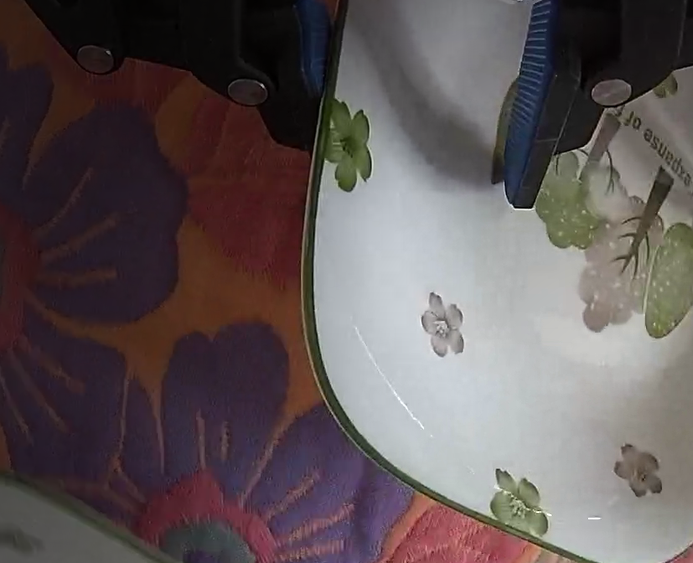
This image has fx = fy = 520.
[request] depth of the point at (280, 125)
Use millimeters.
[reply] It's about 97 millimeters away.
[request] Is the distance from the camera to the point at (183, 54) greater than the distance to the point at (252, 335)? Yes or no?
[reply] No
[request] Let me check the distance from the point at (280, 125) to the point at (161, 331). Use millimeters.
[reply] About 70 millimeters, straight-line.
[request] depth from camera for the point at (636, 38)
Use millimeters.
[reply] Maybe 60 millimeters.
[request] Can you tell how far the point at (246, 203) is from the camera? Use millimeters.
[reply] 139 millimeters.
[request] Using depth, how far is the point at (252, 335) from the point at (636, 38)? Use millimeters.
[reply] Estimated: 116 millimeters.
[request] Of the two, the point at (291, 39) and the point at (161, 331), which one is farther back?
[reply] The farther one is the point at (161, 331).
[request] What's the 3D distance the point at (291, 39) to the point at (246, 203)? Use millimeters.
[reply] Somewhere around 68 millimeters.
